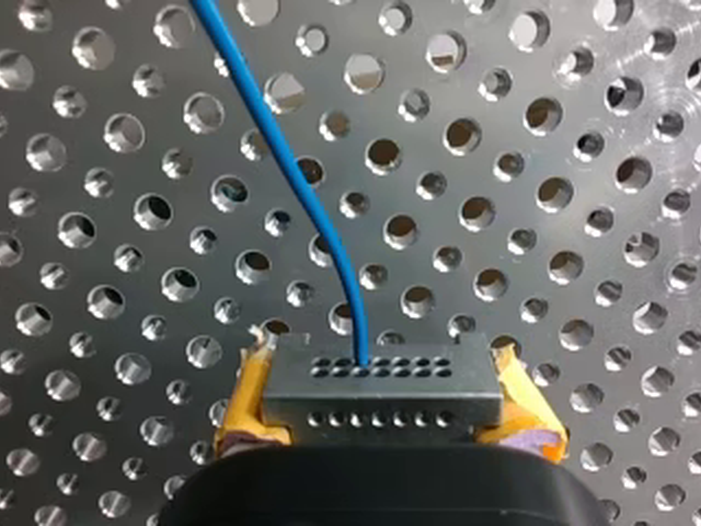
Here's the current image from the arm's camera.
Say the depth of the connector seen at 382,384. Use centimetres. approx. 11.0cm
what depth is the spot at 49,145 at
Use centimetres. approx. 16.8cm
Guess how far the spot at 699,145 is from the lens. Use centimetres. approx. 16.8cm
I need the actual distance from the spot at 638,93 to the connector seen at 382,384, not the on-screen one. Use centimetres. approx. 10.5cm
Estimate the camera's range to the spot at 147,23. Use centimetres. approx. 15.7cm
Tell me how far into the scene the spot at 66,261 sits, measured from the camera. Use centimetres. approx. 17.4cm
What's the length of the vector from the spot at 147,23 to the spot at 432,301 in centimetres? approx. 9.8cm
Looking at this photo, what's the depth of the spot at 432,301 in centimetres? approx. 17.9cm
